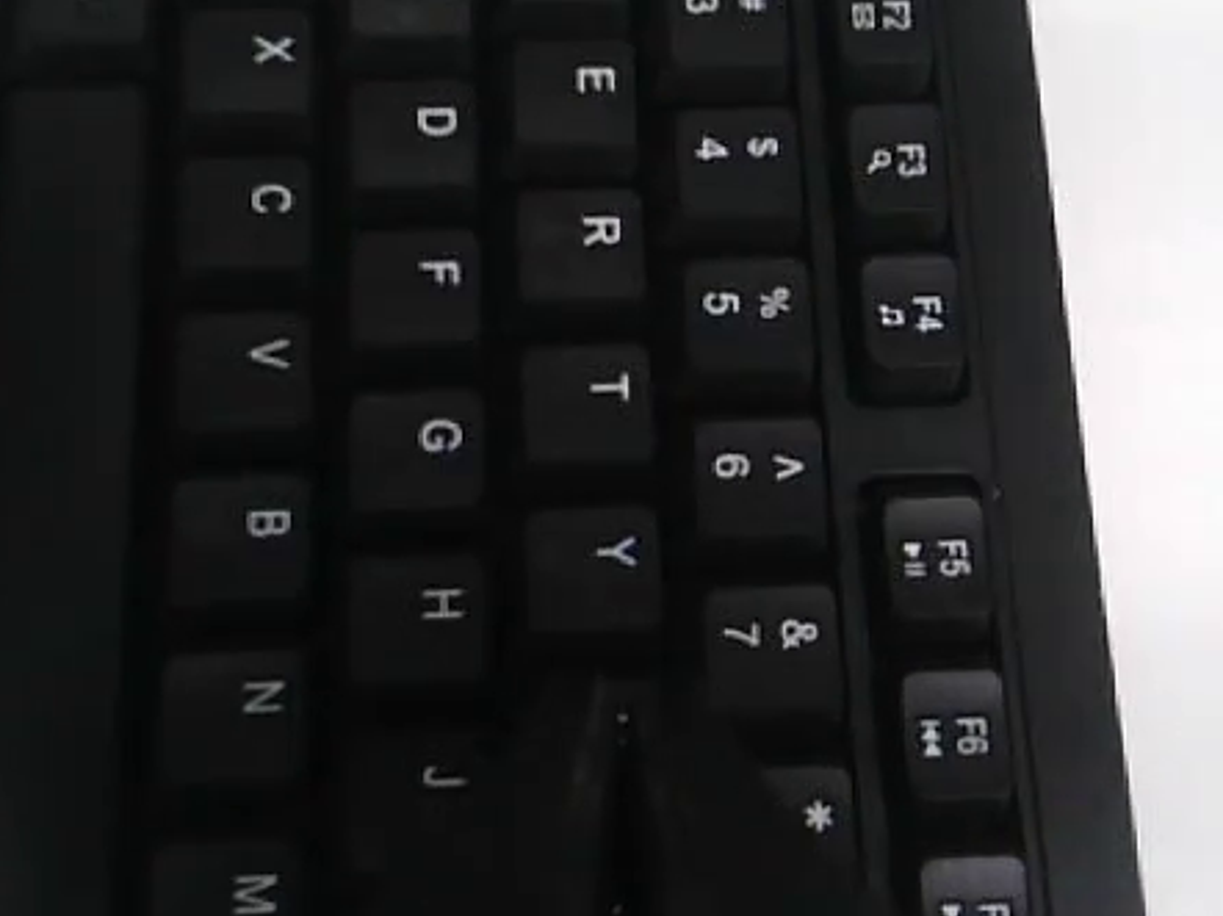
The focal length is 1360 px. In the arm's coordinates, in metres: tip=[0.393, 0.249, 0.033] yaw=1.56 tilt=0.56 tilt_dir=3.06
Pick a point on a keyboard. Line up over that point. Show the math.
Keyboard: at (413, 283)
Where the gripper would land: (603, 828)
Offset right in the picture ≈ -0.023 m
Offset up in the picture ≈ 0.060 m
Picture right, in the arm's axes = (cos(yaw), sin(yaw)) = (cos(1.56), sin(1.56)) = (0.011, 1.000)
Picture up, in the arm's axes = (-sin(yaw), cos(yaw)) = (-1.000, 0.011)
Move = offset right × picture right + offset up × picture up = -0.023 × (0.011, 1.000) + 0.060 × (-1.000, 0.011) = (-0.060, -0.022) m
Goal = tip + move = (0.393, 0.249) + (-0.060, -0.022) = (0.333, 0.227) m
Length of the move = √((-0.060)² + (-0.022)²) = 0.064 m
Lined up already (within 0.02 m)? 0.064 ≥ 0.02, so no
